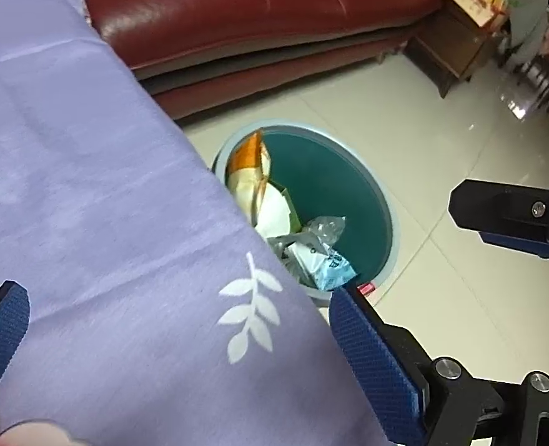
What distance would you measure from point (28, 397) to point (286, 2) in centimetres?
85.1

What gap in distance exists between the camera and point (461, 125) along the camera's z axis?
177.8 cm

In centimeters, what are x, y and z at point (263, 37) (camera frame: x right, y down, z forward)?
(-0.9, -38.9, 75.0)

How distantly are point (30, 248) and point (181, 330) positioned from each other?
10.9 cm

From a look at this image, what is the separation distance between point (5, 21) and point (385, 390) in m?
0.449

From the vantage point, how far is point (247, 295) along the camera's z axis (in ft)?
0.848

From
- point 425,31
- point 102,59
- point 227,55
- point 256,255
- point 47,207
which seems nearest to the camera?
point 47,207

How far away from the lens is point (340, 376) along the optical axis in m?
0.260

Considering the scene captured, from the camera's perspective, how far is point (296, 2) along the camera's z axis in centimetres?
78.3

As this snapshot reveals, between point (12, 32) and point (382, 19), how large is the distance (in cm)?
119.4

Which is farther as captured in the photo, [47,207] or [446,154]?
[446,154]

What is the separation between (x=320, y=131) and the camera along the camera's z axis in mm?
489

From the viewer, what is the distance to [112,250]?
9.12 inches

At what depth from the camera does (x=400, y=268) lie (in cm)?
105.7

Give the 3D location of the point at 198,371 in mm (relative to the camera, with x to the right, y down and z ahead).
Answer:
(-42, 91, 218)

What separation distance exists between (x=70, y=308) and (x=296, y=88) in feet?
4.025

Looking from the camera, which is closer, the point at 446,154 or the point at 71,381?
the point at 71,381

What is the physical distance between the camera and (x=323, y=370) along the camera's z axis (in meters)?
0.256

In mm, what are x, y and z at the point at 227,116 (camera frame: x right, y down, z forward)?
(-130, -307, 1077)

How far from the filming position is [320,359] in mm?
259

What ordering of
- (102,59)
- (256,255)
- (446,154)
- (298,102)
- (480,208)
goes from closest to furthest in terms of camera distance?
(480,208), (256,255), (102,59), (298,102), (446,154)

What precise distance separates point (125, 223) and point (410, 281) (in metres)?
0.960

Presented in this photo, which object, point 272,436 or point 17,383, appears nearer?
point 17,383
